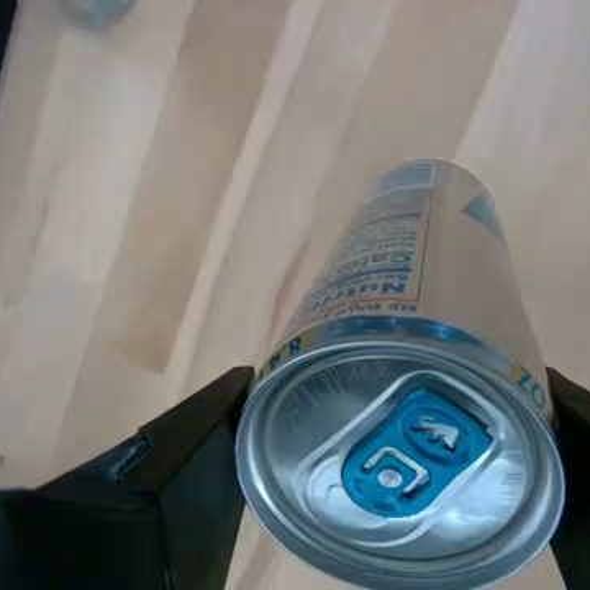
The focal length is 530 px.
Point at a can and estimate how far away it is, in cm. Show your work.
Location: (400, 469)
Opposite edges: (248, 402), (540, 360)
Apparent size = sqrt((540 - 248)**2 + (402 - 360)**2) = 295 px
Real size ~ 4.6 cm
Distance = focal length * real size / apparent size = 530 * 4.6 / 295 = 8.3 cm
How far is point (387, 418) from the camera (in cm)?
7.9
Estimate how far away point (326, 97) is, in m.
0.239
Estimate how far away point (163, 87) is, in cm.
25.8
